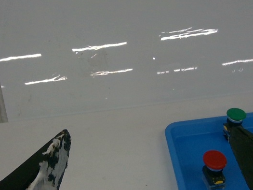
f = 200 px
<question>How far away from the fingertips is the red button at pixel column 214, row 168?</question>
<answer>Around 10.6 inches.</answer>
